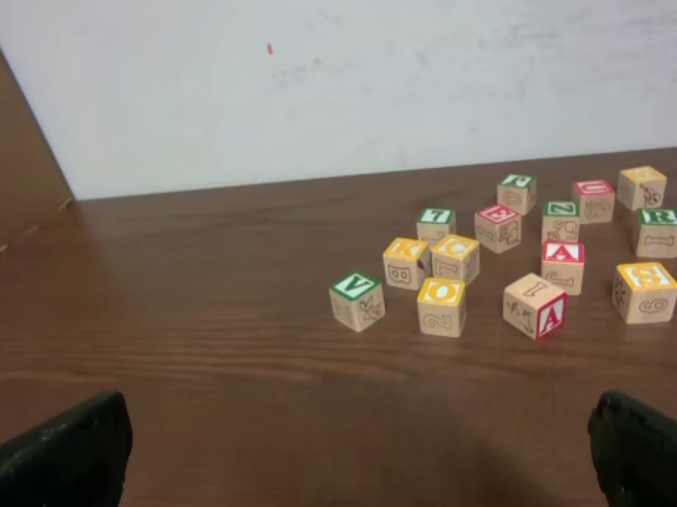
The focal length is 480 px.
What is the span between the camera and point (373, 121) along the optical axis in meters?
0.591

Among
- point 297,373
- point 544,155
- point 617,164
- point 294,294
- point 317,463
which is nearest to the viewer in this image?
point 317,463

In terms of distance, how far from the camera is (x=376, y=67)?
556 millimetres

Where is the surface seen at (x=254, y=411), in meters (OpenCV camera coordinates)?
(-0.055, 0.104, 0.317)

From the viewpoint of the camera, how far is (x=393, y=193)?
22.11 inches

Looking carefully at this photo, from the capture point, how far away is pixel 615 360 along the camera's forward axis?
299mm

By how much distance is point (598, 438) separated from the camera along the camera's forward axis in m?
0.092

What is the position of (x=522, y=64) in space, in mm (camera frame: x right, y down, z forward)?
(207, -213, 527)

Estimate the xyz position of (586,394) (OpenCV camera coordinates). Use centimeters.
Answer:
(14.9, 8.5, 28.2)

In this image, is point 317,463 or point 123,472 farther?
point 317,463

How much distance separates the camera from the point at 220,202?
62.8 centimetres

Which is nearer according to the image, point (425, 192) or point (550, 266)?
point (550, 266)

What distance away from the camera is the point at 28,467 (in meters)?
0.069

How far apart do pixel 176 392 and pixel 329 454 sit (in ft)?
0.423

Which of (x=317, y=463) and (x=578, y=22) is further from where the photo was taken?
(x=578, y=22)

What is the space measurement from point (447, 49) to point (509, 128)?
0.121 metres

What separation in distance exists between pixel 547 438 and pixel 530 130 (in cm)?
40.9

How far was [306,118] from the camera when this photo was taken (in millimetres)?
604

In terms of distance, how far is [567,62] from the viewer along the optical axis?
0.518 metres

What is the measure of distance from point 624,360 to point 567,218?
0.458 feet

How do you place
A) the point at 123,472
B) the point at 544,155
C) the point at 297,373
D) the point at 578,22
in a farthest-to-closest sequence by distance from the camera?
the point at 544,155 > the point at 578,22 > the point at 297,373 > the point at 123,472

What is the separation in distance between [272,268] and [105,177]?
381mm

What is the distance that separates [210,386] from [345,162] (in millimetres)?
368
